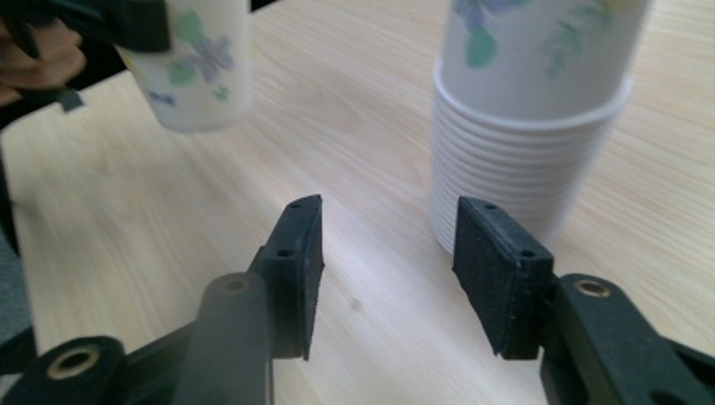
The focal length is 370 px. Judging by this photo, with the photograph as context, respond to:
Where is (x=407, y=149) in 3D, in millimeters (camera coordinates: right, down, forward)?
(38, -39, 274)

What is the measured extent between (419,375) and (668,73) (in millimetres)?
305

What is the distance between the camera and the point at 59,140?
0.35 m

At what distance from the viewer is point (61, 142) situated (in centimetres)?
34.7

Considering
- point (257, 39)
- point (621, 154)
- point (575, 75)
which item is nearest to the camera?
point (575, 75)

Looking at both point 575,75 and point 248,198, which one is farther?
point 248,198

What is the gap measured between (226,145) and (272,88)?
0.273 ft

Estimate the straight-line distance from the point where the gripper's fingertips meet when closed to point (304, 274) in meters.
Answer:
0.04

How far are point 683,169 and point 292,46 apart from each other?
0.36 metres

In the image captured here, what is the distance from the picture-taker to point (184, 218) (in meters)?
0.26

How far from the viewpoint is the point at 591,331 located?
5.7cm

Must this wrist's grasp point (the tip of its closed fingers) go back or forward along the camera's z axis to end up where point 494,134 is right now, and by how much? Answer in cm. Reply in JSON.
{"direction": "forward", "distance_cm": 1.9}

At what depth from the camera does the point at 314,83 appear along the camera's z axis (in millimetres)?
350

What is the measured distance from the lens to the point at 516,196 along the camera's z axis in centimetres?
15.1

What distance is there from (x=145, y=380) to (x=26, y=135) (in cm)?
43.3

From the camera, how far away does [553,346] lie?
2.76 inches

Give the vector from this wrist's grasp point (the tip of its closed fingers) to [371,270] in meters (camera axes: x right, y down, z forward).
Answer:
(0.000, 0.033, 0.101)

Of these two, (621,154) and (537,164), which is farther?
(621,154)

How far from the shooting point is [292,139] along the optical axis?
0.987 ft

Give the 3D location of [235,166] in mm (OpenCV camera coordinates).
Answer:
(-96, -28, 290)

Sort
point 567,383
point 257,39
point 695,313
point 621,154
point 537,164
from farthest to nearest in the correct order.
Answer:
point 257,39, point 621,154, point 695,313, point 537,164, point 567,383

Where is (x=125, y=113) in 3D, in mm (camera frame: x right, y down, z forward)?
(-232, -88, 365)

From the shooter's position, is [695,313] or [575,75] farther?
[695,313]

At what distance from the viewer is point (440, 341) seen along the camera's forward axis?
0.18m

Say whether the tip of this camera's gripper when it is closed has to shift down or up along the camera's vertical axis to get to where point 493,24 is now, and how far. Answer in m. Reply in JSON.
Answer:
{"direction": "up", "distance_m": 0.060}

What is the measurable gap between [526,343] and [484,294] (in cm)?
1.4
